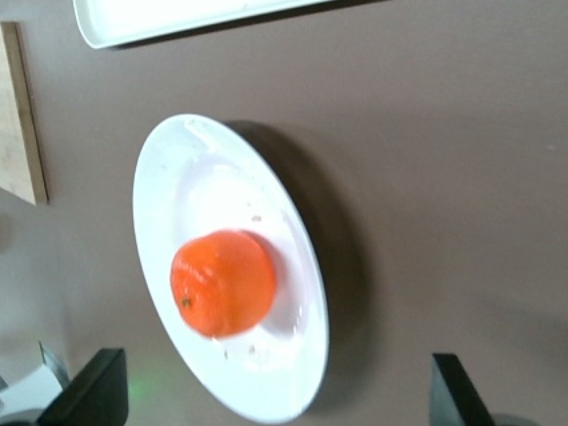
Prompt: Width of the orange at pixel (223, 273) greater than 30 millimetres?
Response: Yep

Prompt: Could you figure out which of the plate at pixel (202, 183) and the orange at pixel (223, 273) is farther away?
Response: The plate

